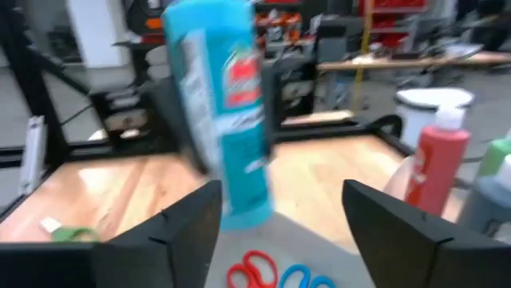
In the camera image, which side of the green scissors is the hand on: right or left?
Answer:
right
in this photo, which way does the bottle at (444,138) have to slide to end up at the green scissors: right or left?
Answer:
left
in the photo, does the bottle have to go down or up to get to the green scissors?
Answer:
down
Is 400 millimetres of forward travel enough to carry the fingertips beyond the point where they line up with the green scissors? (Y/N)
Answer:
Y
